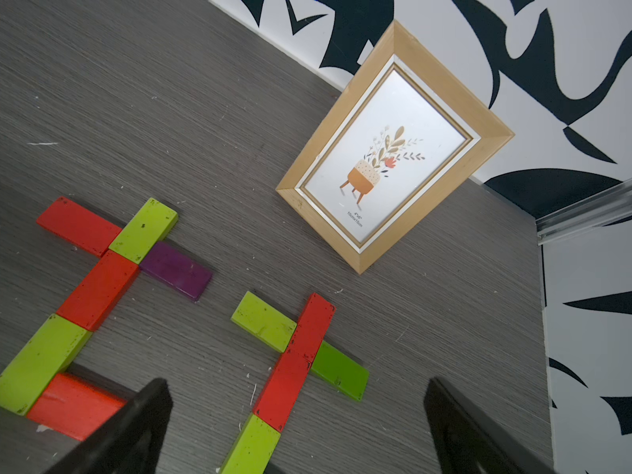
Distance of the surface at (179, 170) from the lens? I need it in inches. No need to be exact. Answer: 12 in
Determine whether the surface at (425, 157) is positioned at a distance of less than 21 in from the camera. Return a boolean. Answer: true
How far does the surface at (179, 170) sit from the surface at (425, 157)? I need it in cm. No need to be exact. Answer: 27 cm
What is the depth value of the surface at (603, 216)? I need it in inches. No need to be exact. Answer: 18 in
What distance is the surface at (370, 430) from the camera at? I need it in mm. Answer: 268 mm
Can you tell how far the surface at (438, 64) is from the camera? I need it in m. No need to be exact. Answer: 0.24 m
